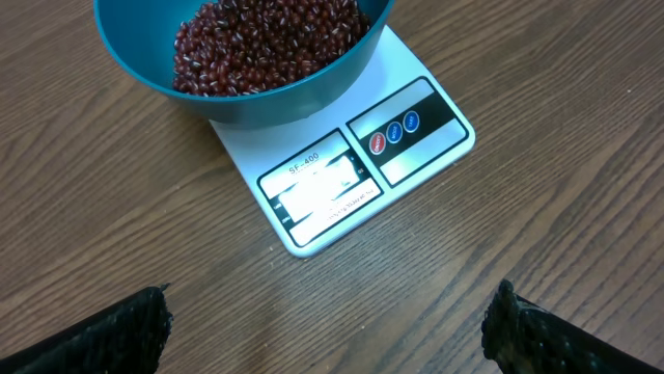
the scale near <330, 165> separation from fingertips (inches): 5.7
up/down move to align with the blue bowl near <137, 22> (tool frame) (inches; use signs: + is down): -2.9
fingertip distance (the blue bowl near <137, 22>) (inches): 8.0
